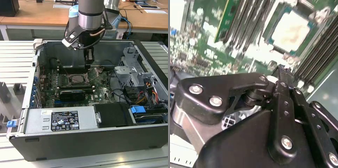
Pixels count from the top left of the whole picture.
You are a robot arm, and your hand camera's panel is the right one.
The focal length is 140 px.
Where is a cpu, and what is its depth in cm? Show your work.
Position in the image: (291, 29)
Edge pixels: (281, 47), (300, 16)
Size in pixels = √((300 - 281)² + (47 - 16)²) = 36 px
Physical size ≈ 4.9 cm
Distance = focal length × physical size / size in pixels = 140 × 4.9 / 36 = 19.1 cm
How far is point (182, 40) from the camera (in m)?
0.208
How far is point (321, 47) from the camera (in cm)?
21.1
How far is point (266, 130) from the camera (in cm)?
7.2
